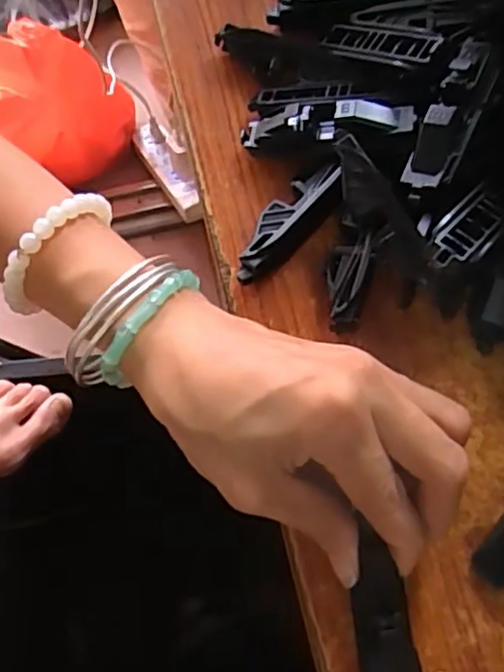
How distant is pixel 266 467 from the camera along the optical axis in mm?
220

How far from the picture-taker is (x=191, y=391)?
0.731 feet

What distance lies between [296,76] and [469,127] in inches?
3.54

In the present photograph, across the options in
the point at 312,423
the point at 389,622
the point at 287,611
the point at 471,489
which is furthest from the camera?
the point at 287,611

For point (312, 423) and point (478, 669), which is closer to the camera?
point (312, 423)

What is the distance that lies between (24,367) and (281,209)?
0.362m

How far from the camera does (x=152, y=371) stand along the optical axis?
232mm

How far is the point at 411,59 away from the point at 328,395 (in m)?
0.162

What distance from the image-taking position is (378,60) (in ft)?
0.939

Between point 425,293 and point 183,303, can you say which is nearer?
point 183,303

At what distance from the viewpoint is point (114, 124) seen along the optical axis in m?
0.914

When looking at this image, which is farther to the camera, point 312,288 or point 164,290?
point 312,288

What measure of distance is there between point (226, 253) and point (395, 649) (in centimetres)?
16.6

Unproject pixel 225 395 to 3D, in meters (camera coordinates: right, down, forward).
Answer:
(-0.009, 0.019, 0.218)

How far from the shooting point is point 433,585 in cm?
25.4

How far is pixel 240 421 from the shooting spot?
216mm

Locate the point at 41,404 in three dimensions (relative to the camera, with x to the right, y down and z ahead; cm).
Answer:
(-16.3, 5.2, 51.2)

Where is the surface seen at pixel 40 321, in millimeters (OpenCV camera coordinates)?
(-313, -24, 969)

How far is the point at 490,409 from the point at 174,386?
134mm

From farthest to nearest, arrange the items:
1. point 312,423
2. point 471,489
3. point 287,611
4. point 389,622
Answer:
point 287,611 > point 471,489 > point 389,622 > point 312,423

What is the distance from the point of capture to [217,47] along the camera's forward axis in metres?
0.317

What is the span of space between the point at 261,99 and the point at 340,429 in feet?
0.550

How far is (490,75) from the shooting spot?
26.1cm
